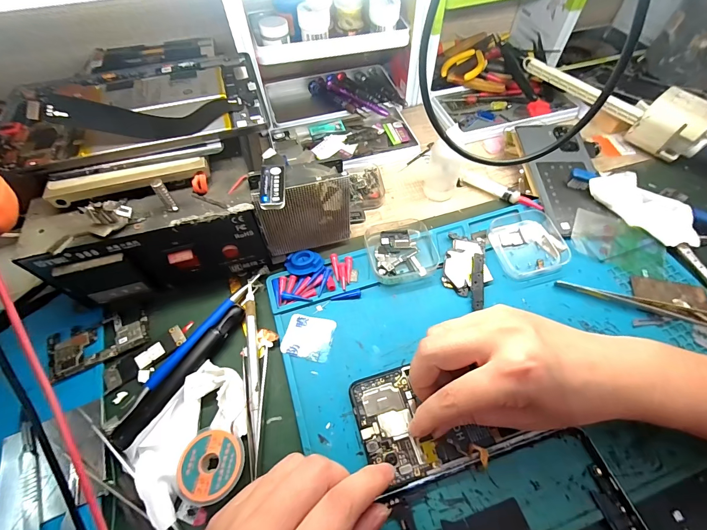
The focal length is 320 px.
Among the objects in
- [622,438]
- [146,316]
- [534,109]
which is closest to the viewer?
[622,438]

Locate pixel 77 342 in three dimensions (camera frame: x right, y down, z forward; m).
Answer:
(-0.231, 0.065, 0.272)

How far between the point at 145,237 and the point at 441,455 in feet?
0.860

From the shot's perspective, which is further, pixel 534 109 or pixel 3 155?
pixel 534 109

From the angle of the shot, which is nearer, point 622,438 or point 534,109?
point 622,438

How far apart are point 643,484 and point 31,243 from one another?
449 millimetres

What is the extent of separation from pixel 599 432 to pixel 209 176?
349 millimetres

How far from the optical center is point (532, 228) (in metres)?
0.330

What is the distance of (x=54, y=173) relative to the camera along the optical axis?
0.234 m

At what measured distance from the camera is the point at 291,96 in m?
0.476

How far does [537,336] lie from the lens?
195 mm

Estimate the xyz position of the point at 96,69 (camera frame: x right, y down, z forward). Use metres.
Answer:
(-0.249, -0.190, 0.315)

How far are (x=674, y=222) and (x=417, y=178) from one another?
0.257m

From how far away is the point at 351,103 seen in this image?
0.434 metres

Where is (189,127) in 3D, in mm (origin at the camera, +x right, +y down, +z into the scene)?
(-128, -107, 253)

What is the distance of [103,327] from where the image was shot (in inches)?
11.12

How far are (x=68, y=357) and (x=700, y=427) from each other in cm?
44.0

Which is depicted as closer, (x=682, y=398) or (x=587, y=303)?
(x=682, y=398)

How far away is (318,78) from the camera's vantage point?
472 millimetres

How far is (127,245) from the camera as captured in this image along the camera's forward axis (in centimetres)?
23.8

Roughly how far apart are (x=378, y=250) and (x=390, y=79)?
0.305 m

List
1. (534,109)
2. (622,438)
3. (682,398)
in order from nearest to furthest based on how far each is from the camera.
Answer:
(682,398), (622,438), (534,109)

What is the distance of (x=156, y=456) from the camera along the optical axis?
229mm
